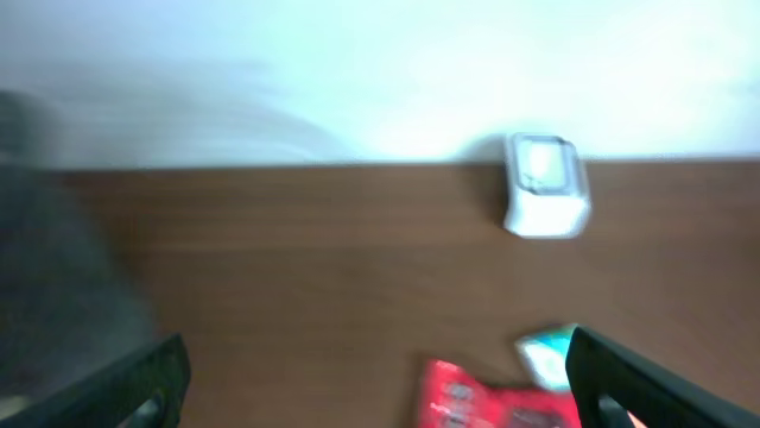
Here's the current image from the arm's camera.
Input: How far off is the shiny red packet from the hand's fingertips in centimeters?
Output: The gap is 33.9 cm.
